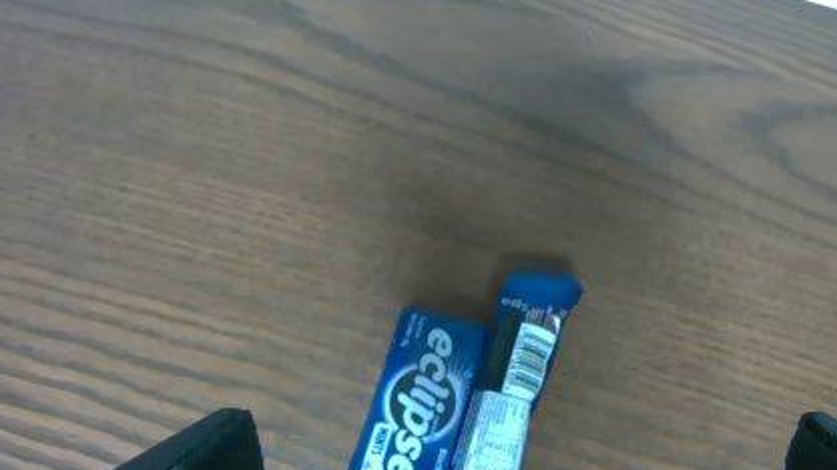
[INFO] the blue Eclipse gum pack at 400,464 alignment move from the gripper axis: Left: 45 mm / down: 123 mm.
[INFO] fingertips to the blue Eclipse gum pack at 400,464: 172 mm.
